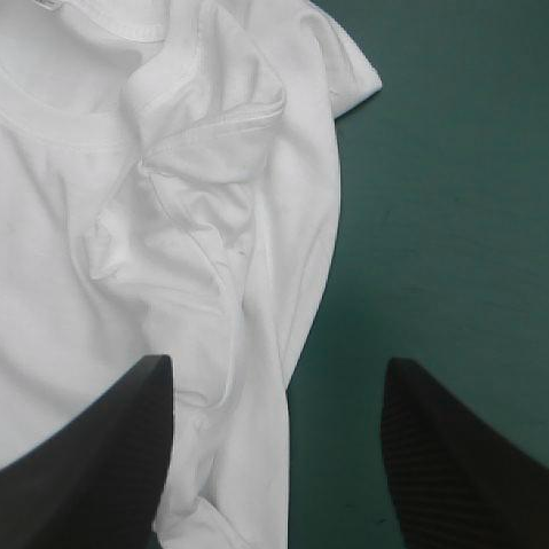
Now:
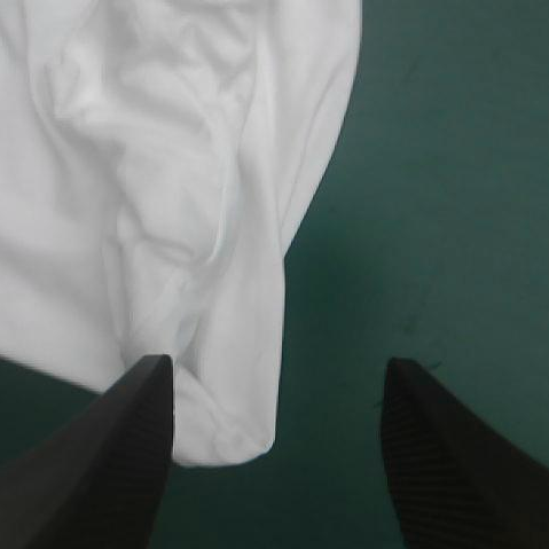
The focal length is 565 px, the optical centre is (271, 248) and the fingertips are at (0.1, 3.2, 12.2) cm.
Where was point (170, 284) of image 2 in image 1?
[189, 426]
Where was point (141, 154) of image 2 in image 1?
[162, 311]
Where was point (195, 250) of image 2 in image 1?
[209, 396]
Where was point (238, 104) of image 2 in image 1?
[241, 259]
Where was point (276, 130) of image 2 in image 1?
[274, 277]
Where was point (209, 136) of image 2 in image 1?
[217, 290]
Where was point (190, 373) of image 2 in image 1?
[210, 503]
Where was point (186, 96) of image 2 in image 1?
[198, 256]
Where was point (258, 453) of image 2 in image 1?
out of view
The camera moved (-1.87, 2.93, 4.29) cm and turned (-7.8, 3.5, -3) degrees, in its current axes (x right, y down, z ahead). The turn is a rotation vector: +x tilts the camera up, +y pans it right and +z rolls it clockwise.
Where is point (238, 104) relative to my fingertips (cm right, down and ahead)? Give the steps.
In image 1: (241, 259)
Lens distortion: small
Without the rotation = (241, 259) rotated by (7.8, -3.5, 3) degrees = (207, 179)
Disparity in y = 179 - 104 = 75 px
Pixels from centre = 179 - 248 = -69 px
Depth = (focal length * move down - pixels from centre * move ahead) / disparity = (565 * 2.93 - (-69) * 4.29) / 75 = (1655.45 - (-296.01)) / 75 = 1951.46 / 75 = 26.0 cm
Right of the camera = (x - centre x) * depth / focal length = (238 - 271) * 26.0 / 565 = -1.5 cm
Down from the camera = (y - centre y) * depth / focal length = (104 - 248) * 26.0 / 565 = -6.6 cm
Offset = (right, down, depth) - fingertips = (-1.5, -6.6, 26.0) - (0.1, 3.2, 12.2) = (-1.6, -9.8, 13.8) cm
Is that point where the fingertips would close? no
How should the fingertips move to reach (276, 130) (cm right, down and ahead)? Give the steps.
In image 1: (274, 277)
Lens distortion: small
Without the rotation = (274, 277) rotated by (7.8, -3.5, 3) degrees = (240, 199)
Disparity in y = 199 - 130 = 69 px
Pixels from centre = 199 - 248 = -49 px
Depth = (focal length * move down - pixels from centre * move ahead) / disparity = (565 * 2.93 - (-49) * 4.29) / 69 = (1655.45 - (-210.21)) / 69 = 1865.66 / 69 = 27.0 cm
Right of the camera = (x - centre x) * depth / focal length = (276 - 271) * 27.0 / 565 = 0.2 cm
Down from the camera = (y - centre y) * depth / focal length = (130 - 248) * 27.0 / 565 = -5.6 cm
Offset = (right, down, depth) - fingertips = (0.2, -5.6, 27.0) - (0.1, 3.2, 12.2) = (0.1, -8.8, 14.8) cm
Is that point where the fingertips would close? no
